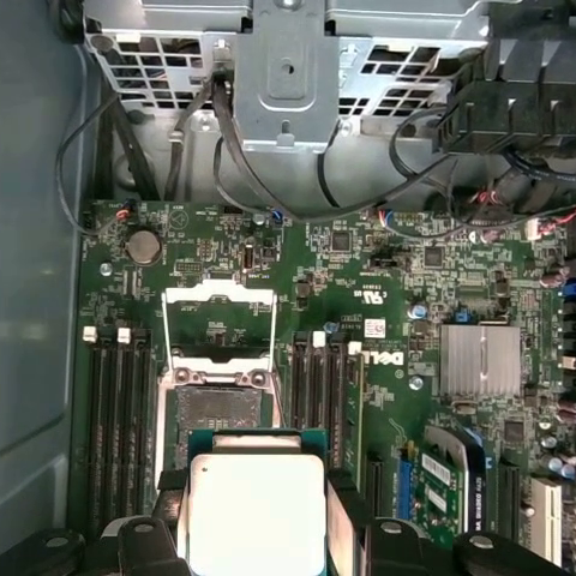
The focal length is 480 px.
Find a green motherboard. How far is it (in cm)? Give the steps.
Pixel: (379, 312)
Edges: (75, 367), (560, 382)
Apparent size = sqrt((560 - 75)^2 + (382 - 367)^2) = 485 px
True size: about 29.9 cm
Depth = focal length * true size / apparent size = 480 * 29.9 / 485 = 29.6 cm
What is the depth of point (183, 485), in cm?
14.3
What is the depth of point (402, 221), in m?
0.298
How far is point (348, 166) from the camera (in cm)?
31.5
